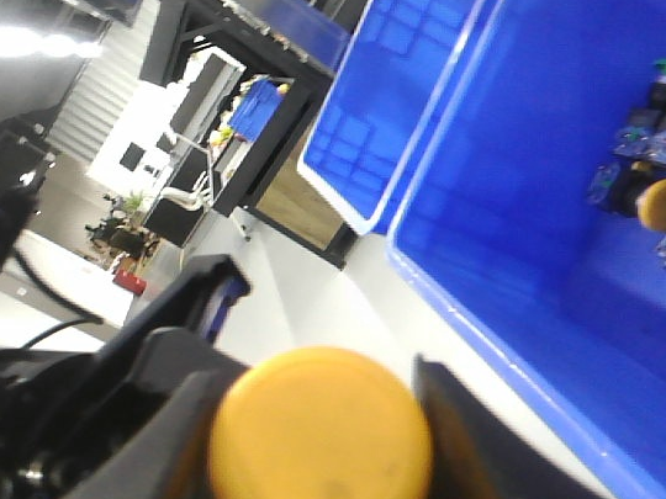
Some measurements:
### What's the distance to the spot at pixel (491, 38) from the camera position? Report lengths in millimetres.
459

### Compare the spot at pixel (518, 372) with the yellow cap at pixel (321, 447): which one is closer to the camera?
yellow cap at pixel (321, 447)

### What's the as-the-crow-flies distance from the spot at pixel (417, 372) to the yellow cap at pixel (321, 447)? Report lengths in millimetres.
23

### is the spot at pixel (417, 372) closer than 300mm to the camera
Yep.

